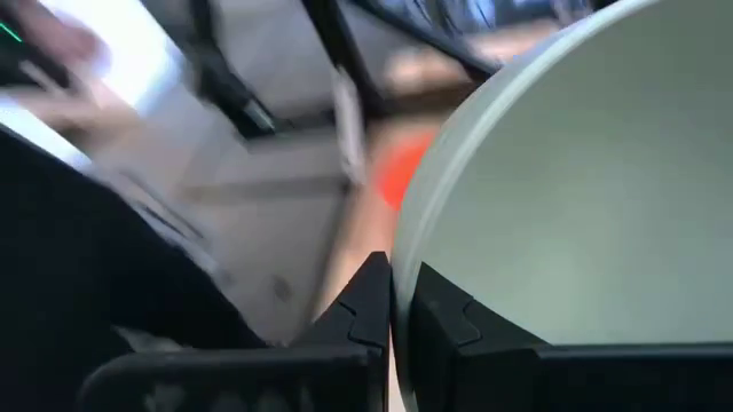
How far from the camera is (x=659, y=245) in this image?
126 mm

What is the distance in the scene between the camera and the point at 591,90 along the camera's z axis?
10.0 centimetres

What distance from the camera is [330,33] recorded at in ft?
1.630

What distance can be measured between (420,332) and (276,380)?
0.164 feet

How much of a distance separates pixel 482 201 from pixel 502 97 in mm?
40

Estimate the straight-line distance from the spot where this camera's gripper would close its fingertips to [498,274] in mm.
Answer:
34

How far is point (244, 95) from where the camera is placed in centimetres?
63.6

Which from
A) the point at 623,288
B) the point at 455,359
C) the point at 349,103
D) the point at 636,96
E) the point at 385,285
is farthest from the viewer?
the point at 349,103

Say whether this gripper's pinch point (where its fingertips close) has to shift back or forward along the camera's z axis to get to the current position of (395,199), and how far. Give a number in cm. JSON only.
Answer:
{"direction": "forward", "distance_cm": 33.3}

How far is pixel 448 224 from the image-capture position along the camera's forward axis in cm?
10.6

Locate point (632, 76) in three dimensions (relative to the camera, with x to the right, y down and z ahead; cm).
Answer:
(7.2, -3.5, 10.0)

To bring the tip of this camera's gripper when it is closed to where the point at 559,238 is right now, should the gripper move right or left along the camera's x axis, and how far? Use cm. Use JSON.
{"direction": "right", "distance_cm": 5.4}

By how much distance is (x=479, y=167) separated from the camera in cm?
10.3

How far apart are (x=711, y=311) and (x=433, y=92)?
474 mm

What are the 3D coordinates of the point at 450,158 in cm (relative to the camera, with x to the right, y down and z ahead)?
(1.8, -1.0, 7.9)

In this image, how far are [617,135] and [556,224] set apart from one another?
0.032m

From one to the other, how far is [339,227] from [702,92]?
407mm

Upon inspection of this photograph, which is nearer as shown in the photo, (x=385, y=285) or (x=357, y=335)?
(x=357, y=335)

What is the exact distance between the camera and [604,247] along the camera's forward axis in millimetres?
127

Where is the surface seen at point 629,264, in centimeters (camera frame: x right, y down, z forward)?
(9.1, 2.0, 12.8)

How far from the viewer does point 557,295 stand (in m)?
0.128

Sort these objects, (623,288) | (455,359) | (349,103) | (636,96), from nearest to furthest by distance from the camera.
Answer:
(455,359) < (636,96) < (623,288) < (349,103)

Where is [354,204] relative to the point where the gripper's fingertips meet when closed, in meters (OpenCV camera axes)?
(-0.026, -0.021, 0.392)

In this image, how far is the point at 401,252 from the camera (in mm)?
88

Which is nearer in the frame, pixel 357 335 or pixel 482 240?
pixel 357 335

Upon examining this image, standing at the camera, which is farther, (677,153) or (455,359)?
(677,153)

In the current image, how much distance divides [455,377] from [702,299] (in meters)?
0.120
